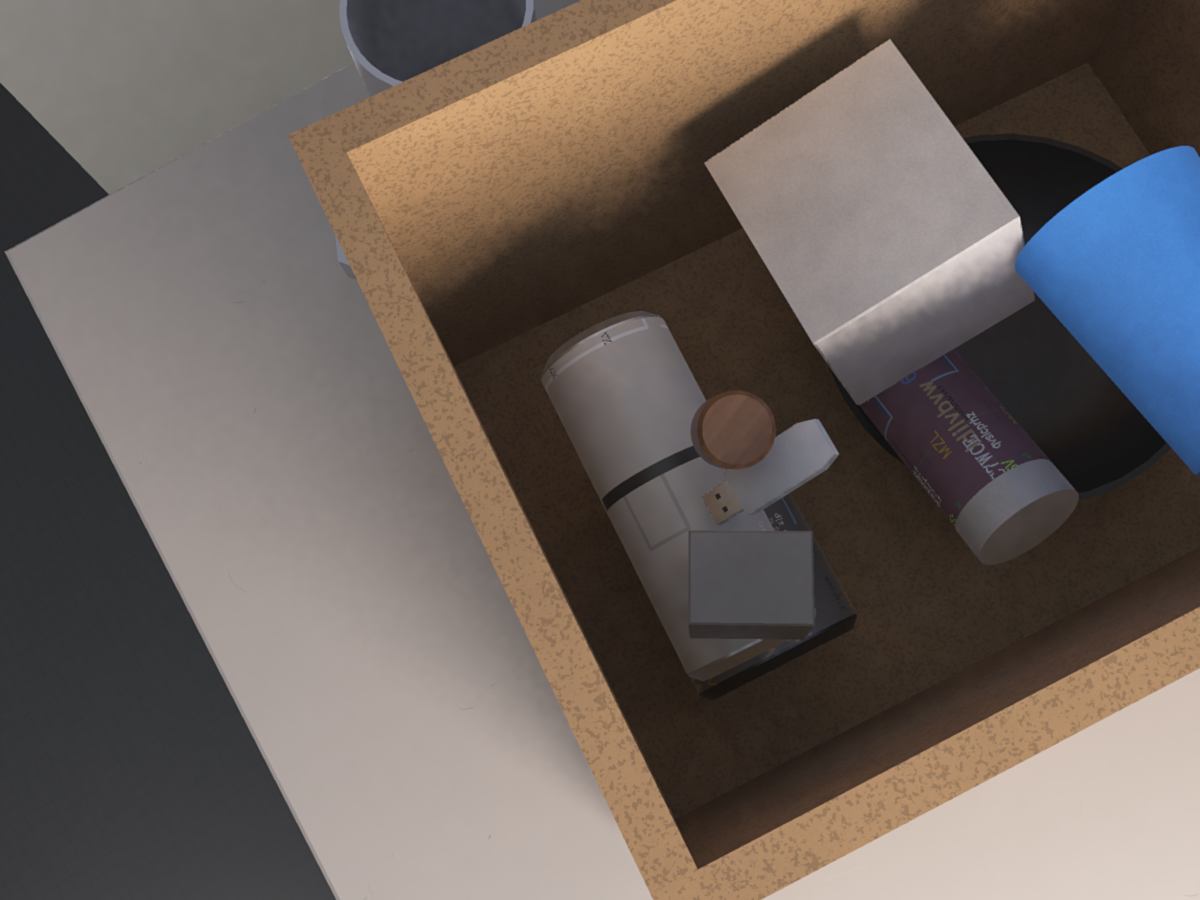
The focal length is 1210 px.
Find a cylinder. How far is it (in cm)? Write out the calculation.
Position in the image: (733, 430)
Edge pixels: (691, 429), (775, 429)
Size in the image = 775 - 691 = 84 px
Real size ≈ 2.7 cm
Distance = focal length · real size / size in the image = 1210 · 2.7 / 84 = 38.9 cm
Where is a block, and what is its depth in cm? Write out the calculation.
Position in the image: (751, 585)
Edge pixels: (688, 585), (813, 585)
Size in the image = 813 - 688 = 125 px
Real size ≈ 3.9 cm
Distance = focal length · real size / size in the image = 1210 · 3.9 / 125 = 37.8 cm
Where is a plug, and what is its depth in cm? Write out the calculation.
Position in the image: (773, 473)
Edge pixels: (709, 511), (827, 436)
Size in the image = √((827 - 709)² + (511 - 436)²) = 140 px
Real size ≈ 5.0 cm
Distance = focal length · real size / size in the image = 1210 · 5.0 / 140 = 43.2 cm
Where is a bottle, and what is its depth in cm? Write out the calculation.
Position in the image: (973, 459)
Edge pixels: (909, 374), (1040, 541)
Size in the image = √((1040 - 909)² + (541 - 374)²) = 212 px
Real size ≈ 8.0 cm
Distance = focal length · real size / size in the image = 1210 · 8.0 / 212 = 45.7 cm
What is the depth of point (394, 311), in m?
0.358
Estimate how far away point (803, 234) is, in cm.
42.3
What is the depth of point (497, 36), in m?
0.587
